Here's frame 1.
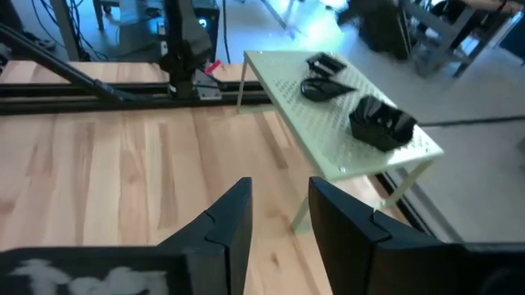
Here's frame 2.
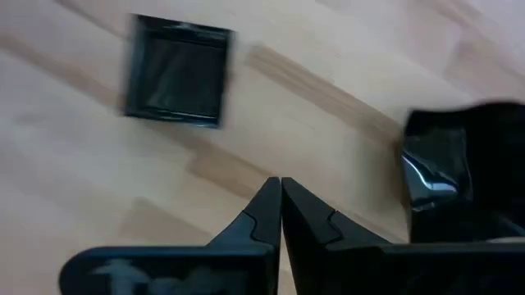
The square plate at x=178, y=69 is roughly 6 centimetres across.
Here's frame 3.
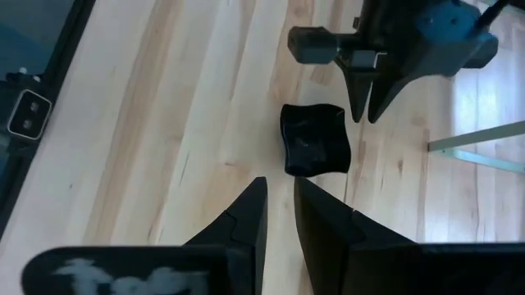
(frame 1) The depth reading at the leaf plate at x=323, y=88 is 44 centimetres.
